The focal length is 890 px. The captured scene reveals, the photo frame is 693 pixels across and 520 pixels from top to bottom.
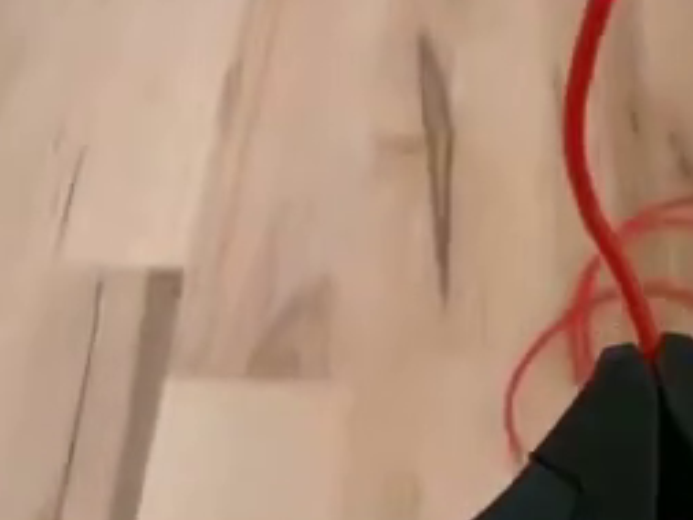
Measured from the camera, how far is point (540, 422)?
231 mm

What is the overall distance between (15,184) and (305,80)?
0.085 metres

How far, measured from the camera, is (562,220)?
25.8 centimetres

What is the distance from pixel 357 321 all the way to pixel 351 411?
0.083 ft

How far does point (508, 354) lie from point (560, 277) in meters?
0.028

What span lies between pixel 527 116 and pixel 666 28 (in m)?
0.065

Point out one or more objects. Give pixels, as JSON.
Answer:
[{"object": "red cord", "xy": [576, 138]}]

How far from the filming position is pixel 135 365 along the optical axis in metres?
0.246

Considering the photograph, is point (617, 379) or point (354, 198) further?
point (354, 198)

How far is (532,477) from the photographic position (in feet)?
0.225

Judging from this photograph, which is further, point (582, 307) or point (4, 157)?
point (4, 157)

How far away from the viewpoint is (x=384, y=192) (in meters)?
0.265

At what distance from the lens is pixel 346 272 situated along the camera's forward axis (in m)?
0.254

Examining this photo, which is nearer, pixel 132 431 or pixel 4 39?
pixel 132 431

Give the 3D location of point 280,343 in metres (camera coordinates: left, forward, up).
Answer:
(0.016, 0.246, -0.022)

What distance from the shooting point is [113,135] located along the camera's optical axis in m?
0.279

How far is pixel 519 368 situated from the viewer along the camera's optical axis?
0.238 meters

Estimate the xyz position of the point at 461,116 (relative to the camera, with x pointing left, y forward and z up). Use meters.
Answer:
(-0.036, 0.277, 0.045)
